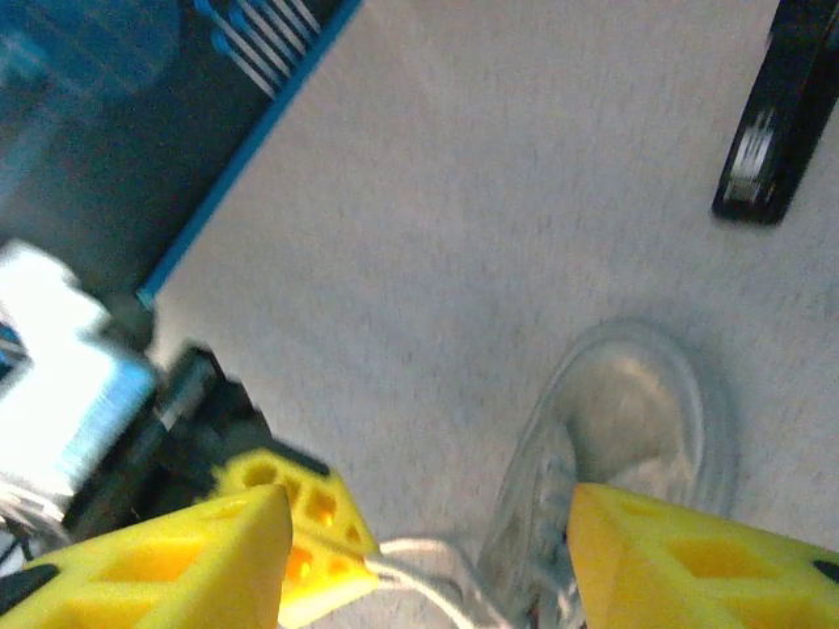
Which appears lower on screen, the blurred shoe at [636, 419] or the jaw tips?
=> the jaw tips
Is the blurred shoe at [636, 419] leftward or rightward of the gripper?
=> right
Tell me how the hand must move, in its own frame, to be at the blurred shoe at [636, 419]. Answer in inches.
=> right by 4.1 in; down by 3.3 in; forward by 5.3 in
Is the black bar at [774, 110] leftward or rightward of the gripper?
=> right
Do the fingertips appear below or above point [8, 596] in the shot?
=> above
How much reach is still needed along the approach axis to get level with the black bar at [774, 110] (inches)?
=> approx. 8.9 in
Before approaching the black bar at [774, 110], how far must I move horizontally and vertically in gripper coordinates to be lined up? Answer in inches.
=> right by 7.3 in; up by 2.1 in
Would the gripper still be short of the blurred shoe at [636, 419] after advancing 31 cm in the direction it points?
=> no
